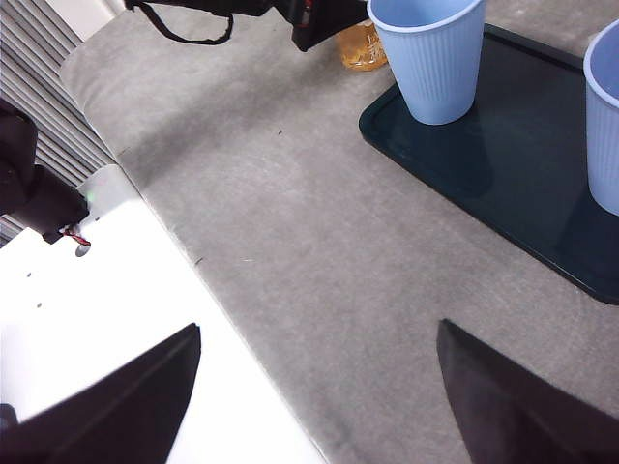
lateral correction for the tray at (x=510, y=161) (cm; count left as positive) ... -14.8
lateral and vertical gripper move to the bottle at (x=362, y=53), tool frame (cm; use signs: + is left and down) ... (-4.5, -7.9)
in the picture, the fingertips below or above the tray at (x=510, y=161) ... below
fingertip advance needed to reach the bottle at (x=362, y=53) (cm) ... 36.6
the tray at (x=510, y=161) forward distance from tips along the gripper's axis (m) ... 0.228
